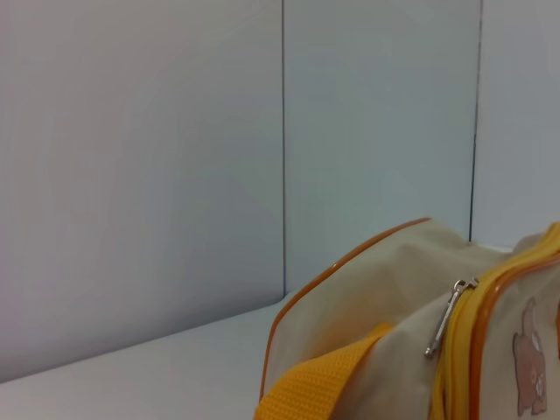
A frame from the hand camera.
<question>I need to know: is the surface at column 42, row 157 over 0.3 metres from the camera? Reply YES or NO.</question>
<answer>YES</answer>
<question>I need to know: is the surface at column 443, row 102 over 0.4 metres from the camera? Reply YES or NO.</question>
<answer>YES</answer>
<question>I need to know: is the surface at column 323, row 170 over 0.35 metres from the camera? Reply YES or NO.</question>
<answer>YES</answer>
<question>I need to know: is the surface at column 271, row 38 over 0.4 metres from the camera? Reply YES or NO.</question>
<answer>YES</answer>
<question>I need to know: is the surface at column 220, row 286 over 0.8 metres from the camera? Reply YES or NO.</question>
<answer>NO</answer>
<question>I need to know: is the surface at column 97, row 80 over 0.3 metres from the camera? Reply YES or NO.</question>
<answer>YES</answer>
